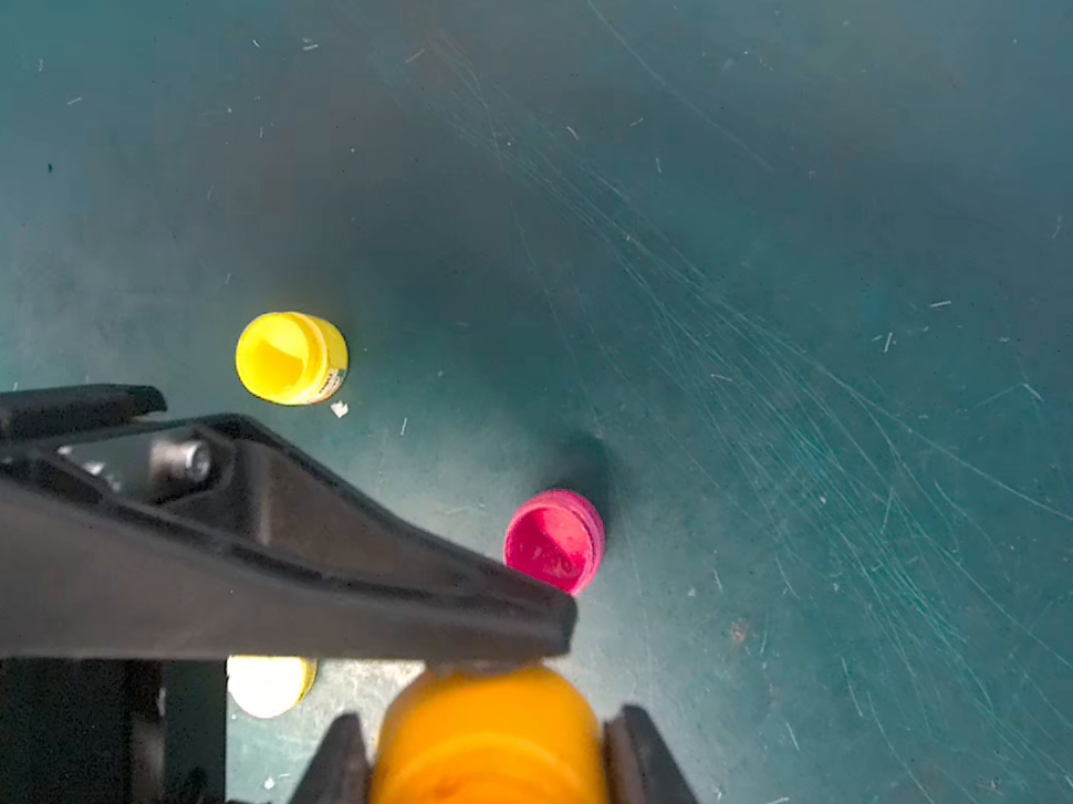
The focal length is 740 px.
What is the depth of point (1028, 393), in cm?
24.6
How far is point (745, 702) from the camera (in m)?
0.26
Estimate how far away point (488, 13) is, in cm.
30.4
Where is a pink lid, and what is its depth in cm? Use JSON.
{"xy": [556, 528], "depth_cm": 25.8}
